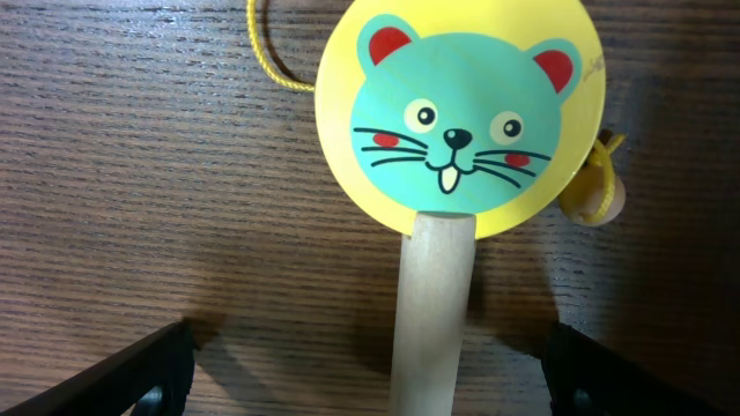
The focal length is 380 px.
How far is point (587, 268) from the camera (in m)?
0.089
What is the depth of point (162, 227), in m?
0.088
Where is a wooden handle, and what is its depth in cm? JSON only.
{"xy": [437, 250], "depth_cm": 7.2}
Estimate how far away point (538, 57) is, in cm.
6.2
